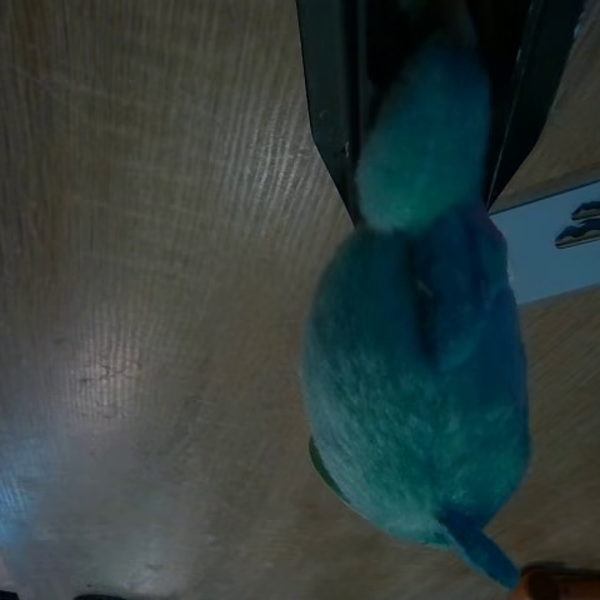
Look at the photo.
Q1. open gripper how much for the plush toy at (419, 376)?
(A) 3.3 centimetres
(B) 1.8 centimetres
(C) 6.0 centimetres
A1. (A)

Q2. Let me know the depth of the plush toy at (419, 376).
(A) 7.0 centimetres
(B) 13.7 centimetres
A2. (A)

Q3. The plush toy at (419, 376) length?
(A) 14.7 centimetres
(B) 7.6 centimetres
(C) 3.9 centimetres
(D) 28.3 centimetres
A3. (B)

